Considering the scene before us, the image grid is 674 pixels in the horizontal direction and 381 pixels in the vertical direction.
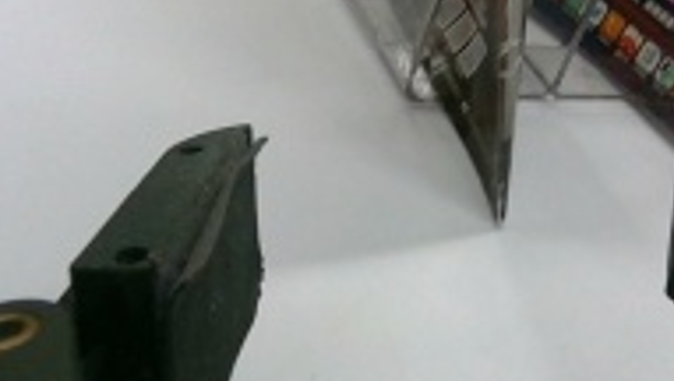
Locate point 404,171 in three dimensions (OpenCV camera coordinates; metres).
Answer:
(0.027, -0.008, 0.304)

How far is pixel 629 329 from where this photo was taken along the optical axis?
0.268 metres

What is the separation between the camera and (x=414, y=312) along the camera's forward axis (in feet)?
0.822

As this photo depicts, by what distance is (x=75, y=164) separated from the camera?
26.4cm

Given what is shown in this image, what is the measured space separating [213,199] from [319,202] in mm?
194

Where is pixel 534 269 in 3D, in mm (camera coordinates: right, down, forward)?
(73, 29, 279)

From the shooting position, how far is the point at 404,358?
236 mm

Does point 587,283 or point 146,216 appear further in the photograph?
point 587,283

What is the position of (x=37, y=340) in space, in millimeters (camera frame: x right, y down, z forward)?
(-25, 12, 68)

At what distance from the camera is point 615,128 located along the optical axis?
0.366 meters

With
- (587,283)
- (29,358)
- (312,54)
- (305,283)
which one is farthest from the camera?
(312,54)

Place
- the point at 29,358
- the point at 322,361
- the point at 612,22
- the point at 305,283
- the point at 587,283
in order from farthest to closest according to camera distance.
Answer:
the point at 612,22
the point at 587,283
the point at 305,283
the point at 322,361
the point at 29,358

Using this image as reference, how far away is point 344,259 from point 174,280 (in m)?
0.189

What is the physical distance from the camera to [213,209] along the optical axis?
0.276 feet

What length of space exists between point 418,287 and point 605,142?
0.149 metres

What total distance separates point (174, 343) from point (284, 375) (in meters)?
0.155

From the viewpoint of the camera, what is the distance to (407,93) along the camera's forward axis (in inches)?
13.38

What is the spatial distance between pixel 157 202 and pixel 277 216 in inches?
7.28

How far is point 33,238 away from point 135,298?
181mm

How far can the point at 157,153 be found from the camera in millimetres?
277

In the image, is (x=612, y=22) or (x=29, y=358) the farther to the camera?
(x=612, y=22)

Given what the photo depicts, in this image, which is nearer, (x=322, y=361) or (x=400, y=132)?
(x=322, y=361)

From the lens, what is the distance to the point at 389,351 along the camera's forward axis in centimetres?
23.7
